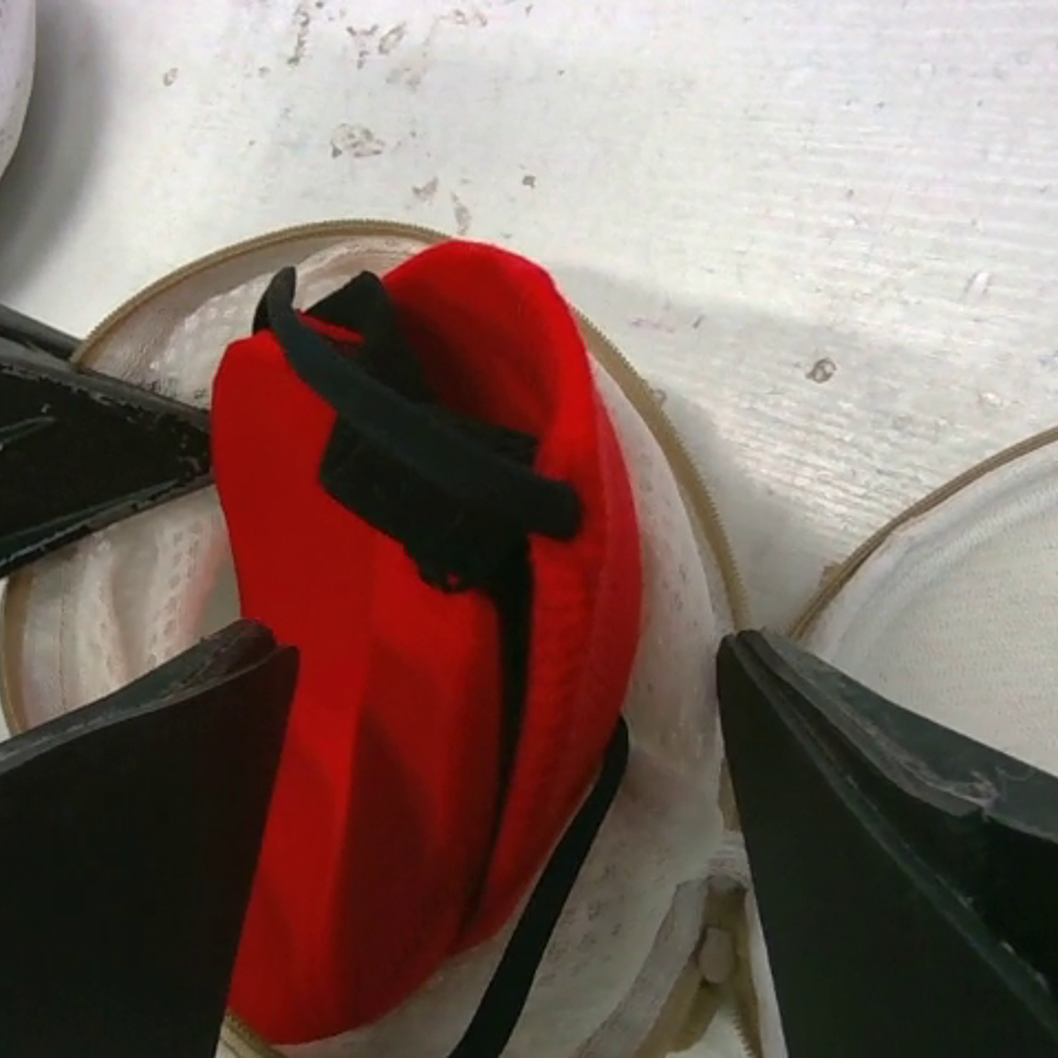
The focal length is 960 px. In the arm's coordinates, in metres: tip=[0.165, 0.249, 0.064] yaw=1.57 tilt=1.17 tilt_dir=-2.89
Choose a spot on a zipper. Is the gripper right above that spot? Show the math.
Zipper: pixel (717, 990)
Spot straight below the gripper: (656, 670)
Offset right in the image: about 0.012 m
Offset up in the image: about -0.061 m
Image right, in the arm's axes = (cos(yaw), sin(yaw)) = (cos(1.57), sin(1.57)) = (0.001, 1.000)
Image up, in the arm's axes = (-sin(yaw), cos(yaw)) = (-1.000, 0.001)
Move = offset right * image right + offset up * image up = 0.012 * (0.001, 1.000) + (-0.061) * (-1.000, 0.001) = (0.061, 0.012) m
New position = tip + move = (0.165, 0.249) + (0.061, 0.012) = (0.226, 0.261) m
Length of the move = sqrt(0.061^2 + 0.012^2) = 0.062 m
Lined up (within 0.02 m)? 0.062 >= 0.02, so no
